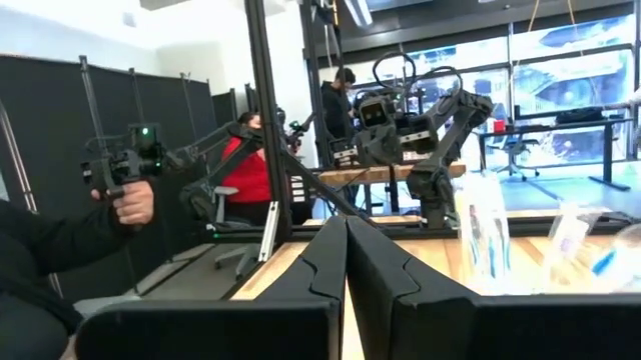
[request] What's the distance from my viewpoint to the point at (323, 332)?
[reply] 3.4 centimetres
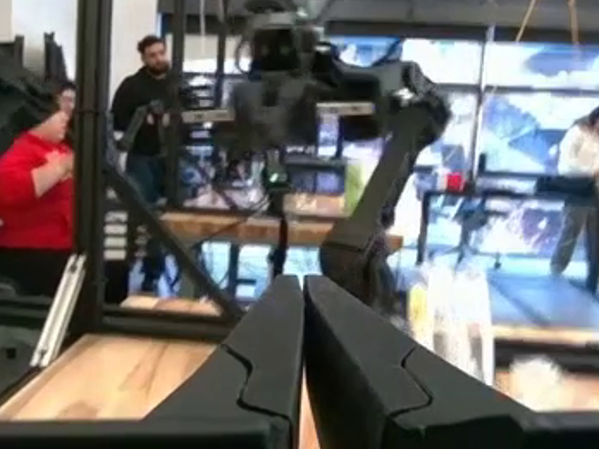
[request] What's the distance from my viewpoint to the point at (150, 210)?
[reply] 71.9 centimetres
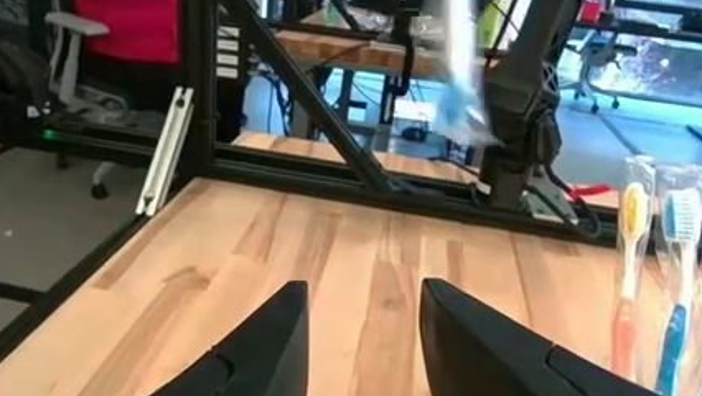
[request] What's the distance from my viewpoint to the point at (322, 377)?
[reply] 37.0 centimetres
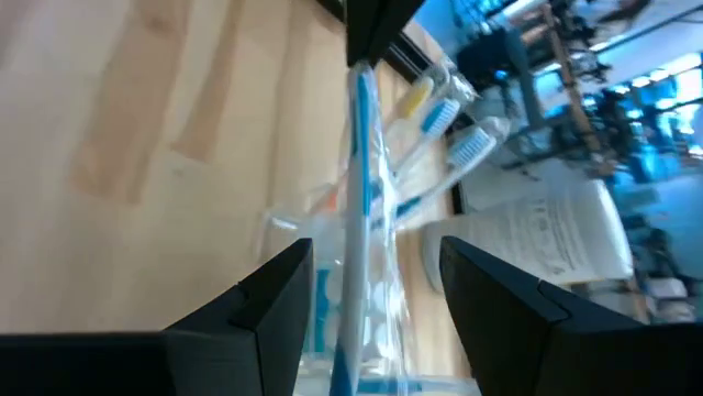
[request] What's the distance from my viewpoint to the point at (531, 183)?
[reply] 395.4 centimetres
